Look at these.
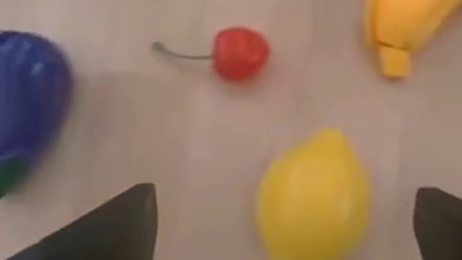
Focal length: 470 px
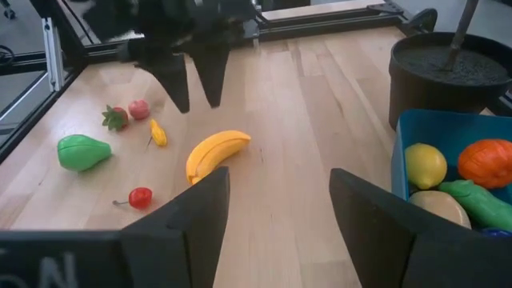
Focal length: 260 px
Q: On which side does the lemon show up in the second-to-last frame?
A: right
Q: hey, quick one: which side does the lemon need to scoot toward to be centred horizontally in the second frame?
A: left
